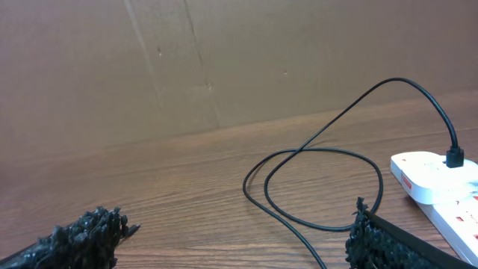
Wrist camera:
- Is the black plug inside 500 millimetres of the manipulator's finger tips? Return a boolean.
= true
